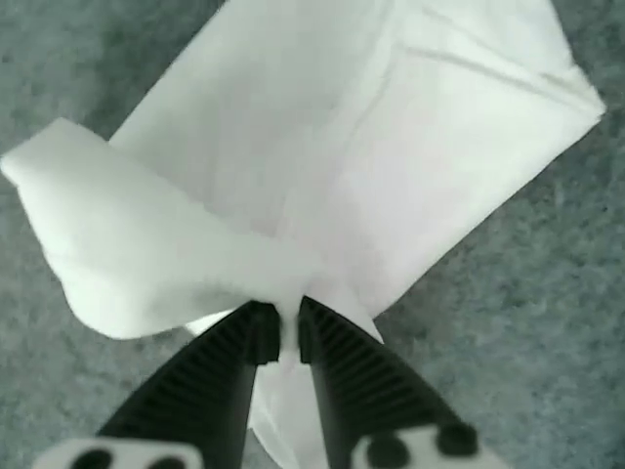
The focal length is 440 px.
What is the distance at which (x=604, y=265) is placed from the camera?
0.590ft

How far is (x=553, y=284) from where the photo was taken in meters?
0.184

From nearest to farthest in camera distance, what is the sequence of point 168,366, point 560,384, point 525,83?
point 168,366 < point 525,83 < point 560,384

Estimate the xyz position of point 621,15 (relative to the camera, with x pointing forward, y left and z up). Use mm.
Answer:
(139, -100, 68)

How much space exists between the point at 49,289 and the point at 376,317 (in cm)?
15.6

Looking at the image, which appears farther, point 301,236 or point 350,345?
point 301,236

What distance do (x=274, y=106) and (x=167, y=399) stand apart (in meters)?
0.109

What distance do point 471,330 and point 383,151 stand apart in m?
0.091

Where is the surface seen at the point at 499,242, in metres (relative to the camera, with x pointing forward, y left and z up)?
(0.176, -0.077, -0.004)

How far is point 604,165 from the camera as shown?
161mm

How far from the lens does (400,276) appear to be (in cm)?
17.5

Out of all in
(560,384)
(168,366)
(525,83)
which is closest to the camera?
(168,366)

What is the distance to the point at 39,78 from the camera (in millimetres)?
179

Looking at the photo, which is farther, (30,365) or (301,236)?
(30,365)

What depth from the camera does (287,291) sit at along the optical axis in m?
0.138

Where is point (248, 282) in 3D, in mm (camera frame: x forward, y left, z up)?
(136, 17, -16)

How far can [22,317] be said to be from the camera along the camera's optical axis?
8.78 inches

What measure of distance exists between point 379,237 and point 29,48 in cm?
15.5

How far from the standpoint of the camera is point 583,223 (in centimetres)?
17.2

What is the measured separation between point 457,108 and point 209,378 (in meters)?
0.122

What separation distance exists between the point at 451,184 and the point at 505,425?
136mm

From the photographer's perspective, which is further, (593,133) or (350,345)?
(593,133)

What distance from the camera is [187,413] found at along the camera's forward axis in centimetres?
8.4
